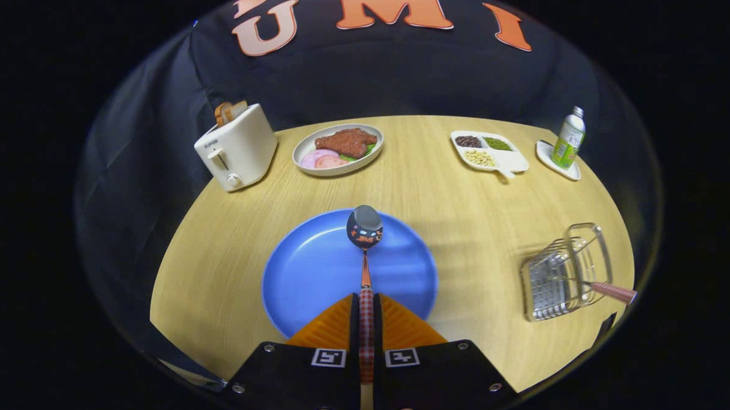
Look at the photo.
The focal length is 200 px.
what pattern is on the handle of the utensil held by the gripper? checkered
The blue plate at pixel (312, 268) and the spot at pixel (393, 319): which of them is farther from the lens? the blue plate at pixel (312, 268)
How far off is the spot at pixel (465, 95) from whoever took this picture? 20.6 inches
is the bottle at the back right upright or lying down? upright
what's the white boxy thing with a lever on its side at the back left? a toaster
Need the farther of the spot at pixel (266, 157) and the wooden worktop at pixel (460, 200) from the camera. the spot at pixel (266, 157)
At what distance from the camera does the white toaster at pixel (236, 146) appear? 13.0 inches
